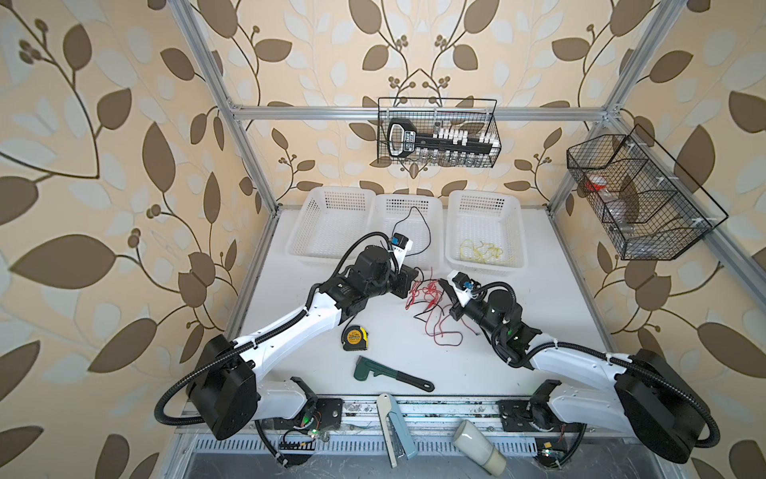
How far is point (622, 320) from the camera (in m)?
0.885
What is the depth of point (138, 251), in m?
0.627
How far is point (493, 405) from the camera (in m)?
0.775
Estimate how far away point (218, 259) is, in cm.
91.7
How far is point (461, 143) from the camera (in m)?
0.833
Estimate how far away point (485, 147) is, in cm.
83.9
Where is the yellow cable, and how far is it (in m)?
(486, 253), 1.058 m
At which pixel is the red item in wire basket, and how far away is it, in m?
(589, 184), 0.833 m
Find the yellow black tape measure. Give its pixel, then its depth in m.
(356, 338), 0.852 m
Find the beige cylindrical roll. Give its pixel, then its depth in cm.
(466, 438), 67.2 cm
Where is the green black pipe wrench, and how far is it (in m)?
(364, 365), 0.819 m
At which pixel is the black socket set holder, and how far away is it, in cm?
(403, 138), 85.3 cm
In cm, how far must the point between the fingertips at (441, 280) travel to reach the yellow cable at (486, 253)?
33.1
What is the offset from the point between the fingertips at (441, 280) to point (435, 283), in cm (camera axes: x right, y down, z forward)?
-1.3, 1.1, 1.4
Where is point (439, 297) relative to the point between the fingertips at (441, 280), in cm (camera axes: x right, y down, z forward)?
0.4, 6.4, 7.0
